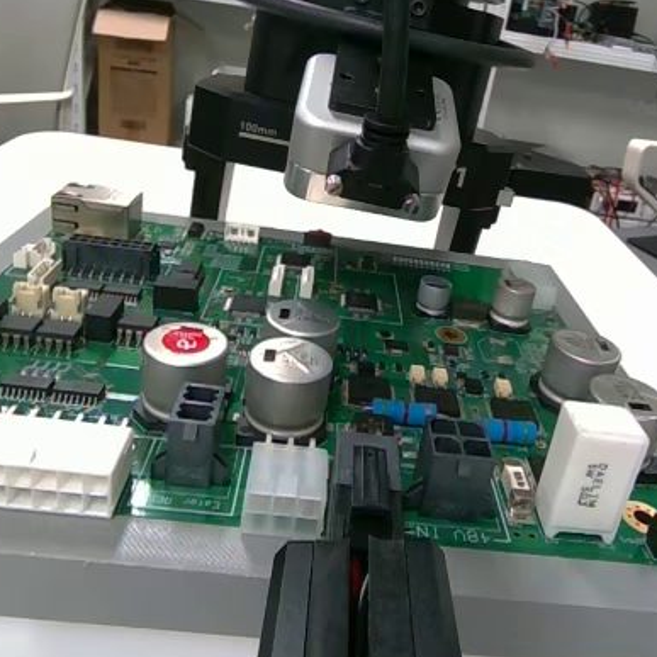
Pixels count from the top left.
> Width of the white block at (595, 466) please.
roughly 17 mm
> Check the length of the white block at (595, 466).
roughly 26 mm
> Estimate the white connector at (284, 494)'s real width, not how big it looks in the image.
roughly 14 mm
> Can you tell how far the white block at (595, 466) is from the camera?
roughly 124 mm
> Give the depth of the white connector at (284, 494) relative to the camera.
roughly 117 mm
